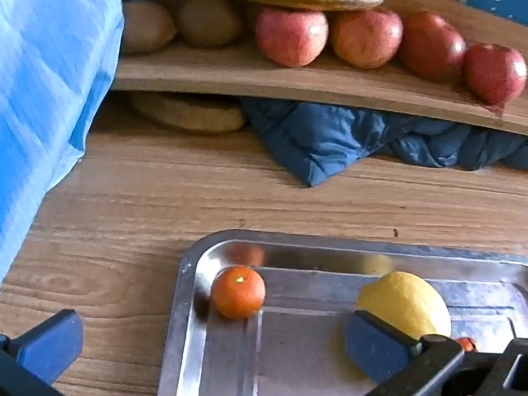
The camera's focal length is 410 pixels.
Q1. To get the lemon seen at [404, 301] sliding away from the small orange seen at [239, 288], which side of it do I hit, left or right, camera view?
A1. Left

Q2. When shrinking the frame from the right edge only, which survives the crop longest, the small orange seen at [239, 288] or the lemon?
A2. The small orange

